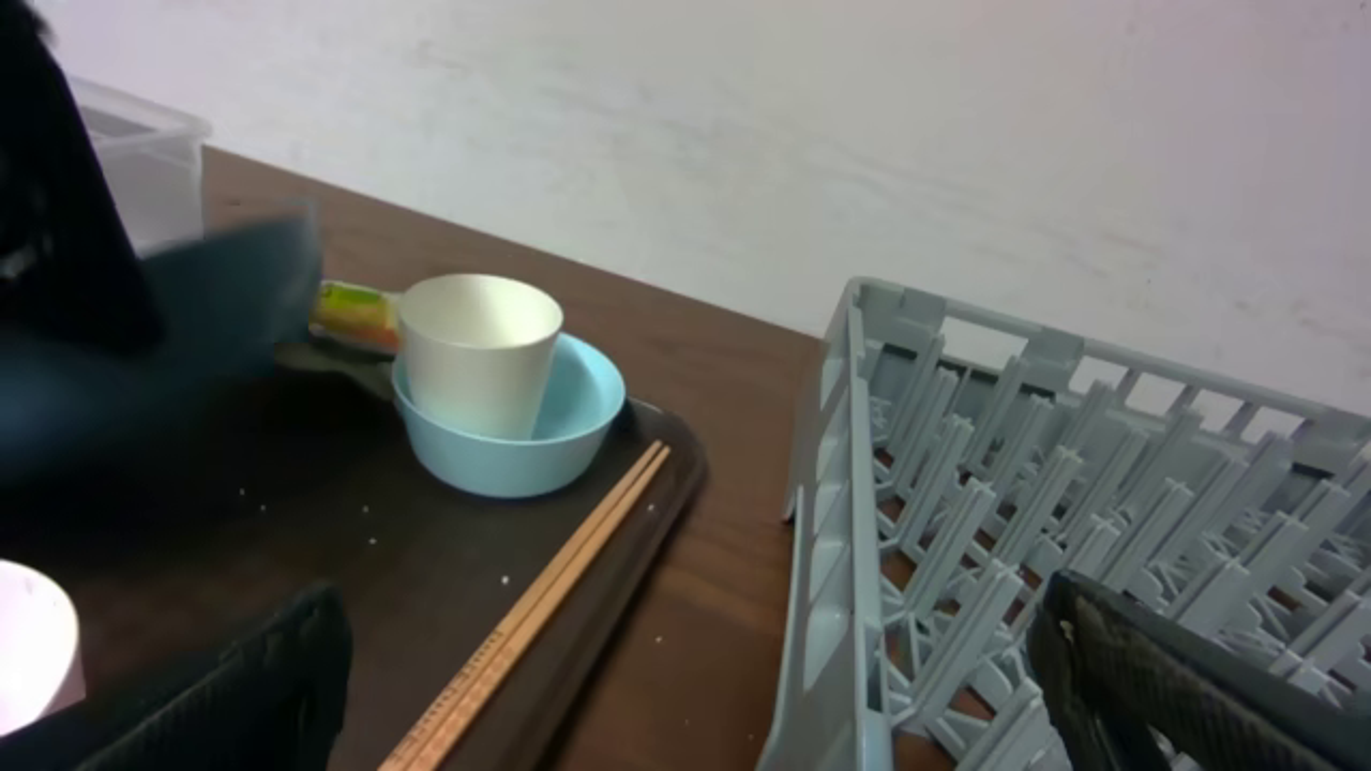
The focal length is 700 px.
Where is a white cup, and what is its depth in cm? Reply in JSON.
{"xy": [478, 320], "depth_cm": 34.8}
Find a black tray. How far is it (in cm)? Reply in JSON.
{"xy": [268, 495], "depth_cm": 31.8}
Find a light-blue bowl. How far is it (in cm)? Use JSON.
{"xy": [487, 467], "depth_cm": 32.9}
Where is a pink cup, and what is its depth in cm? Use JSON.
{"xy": [39, 630], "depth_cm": 15.9}
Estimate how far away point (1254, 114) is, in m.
0.47
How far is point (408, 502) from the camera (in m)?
0.33
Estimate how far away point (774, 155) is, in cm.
56.7
